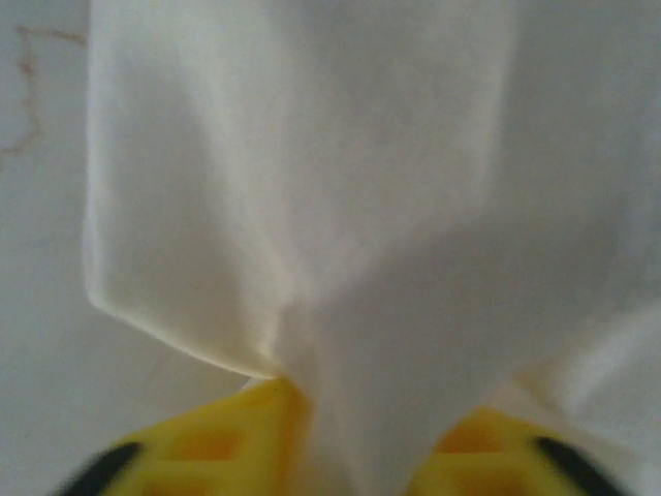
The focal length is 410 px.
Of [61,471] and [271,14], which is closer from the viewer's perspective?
[271,14]

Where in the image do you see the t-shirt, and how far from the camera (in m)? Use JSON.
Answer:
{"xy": [341, 207], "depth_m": 0.084}

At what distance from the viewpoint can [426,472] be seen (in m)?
0.058

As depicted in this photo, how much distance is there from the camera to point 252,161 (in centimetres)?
8.1

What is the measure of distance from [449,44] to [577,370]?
3.20 inches

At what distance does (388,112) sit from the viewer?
0.082 meters

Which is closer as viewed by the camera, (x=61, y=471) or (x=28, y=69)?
(x=28, y=69)

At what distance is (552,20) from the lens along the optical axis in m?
0.080

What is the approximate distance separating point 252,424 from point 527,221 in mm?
70

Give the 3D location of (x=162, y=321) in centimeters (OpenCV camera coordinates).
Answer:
(-3.6, 1.6, 8.6)

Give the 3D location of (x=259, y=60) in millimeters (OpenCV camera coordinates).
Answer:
(-13, -35, 76)

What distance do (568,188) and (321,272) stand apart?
0.058 meters

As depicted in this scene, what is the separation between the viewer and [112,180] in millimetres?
78

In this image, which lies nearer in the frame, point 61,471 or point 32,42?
point 32,42

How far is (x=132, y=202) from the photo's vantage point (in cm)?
8.0

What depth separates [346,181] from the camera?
8.3cm

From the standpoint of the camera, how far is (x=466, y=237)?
0.284 ft

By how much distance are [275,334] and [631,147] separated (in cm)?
8.9
